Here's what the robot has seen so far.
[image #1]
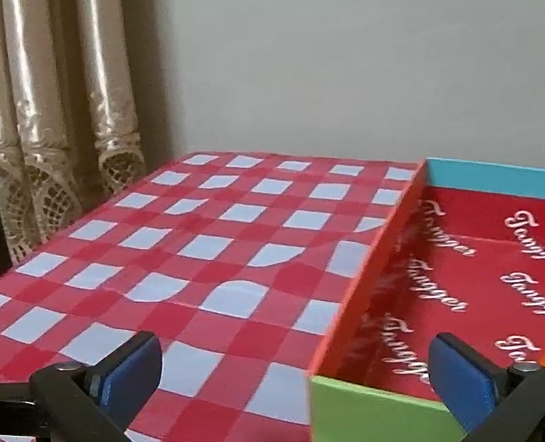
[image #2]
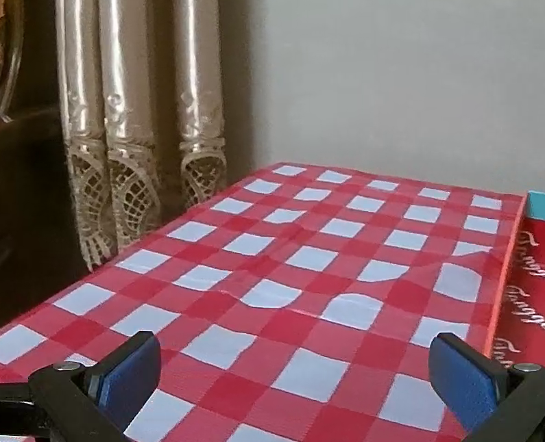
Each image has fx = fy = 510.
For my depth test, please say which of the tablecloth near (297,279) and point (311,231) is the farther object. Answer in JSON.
{"value": "point (311,231)"}
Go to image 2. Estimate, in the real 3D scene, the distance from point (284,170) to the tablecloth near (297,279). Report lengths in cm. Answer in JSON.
{"value_cm": 25.2}
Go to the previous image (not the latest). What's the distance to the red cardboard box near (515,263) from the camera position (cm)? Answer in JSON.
{"value_cm": 31.0}
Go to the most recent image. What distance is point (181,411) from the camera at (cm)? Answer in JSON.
{"value_cm": 23.2}
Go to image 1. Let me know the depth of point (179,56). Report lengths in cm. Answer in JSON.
{"value_cm": 62.5}
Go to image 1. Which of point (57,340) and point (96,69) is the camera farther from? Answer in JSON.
{"value": "point (96,69)"}
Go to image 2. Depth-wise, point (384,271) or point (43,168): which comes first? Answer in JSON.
{"value": "point (384,271)"}
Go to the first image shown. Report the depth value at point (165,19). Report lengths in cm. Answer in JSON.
{"value_cm": 61.1}
